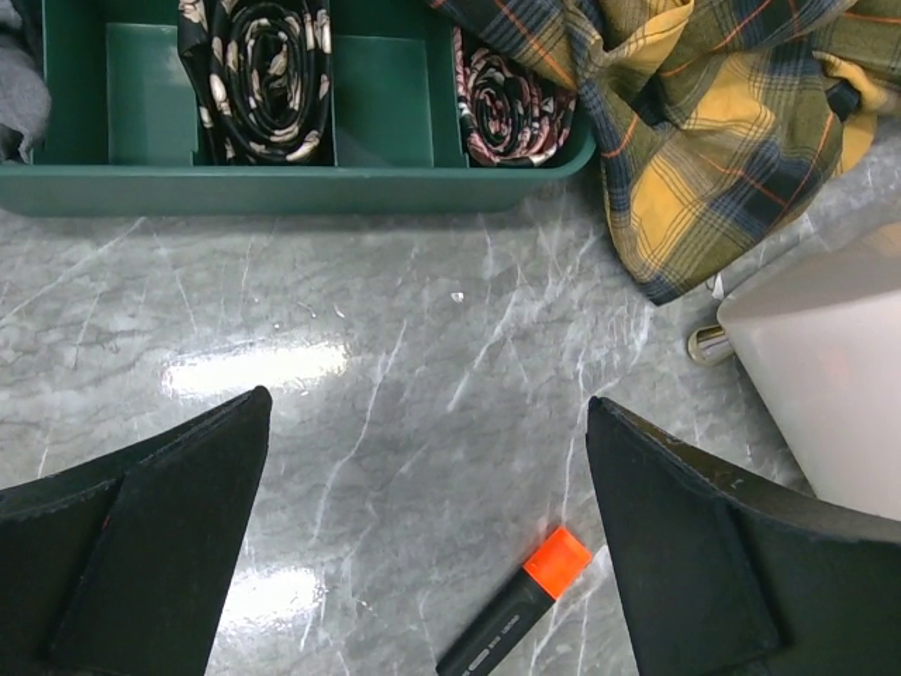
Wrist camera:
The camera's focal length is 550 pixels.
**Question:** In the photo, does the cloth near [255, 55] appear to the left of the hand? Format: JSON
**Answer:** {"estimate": true}

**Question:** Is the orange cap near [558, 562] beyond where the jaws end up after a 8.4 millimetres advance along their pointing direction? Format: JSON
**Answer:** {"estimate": true}

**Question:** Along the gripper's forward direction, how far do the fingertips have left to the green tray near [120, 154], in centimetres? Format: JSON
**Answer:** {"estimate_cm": 18.0}

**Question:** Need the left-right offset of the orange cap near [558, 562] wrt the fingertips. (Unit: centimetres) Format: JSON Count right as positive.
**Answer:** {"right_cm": 6.7}

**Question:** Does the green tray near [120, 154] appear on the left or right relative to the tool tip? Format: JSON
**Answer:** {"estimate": "left"}

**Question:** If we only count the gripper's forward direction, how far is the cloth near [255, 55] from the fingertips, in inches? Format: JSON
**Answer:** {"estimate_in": 8.0}

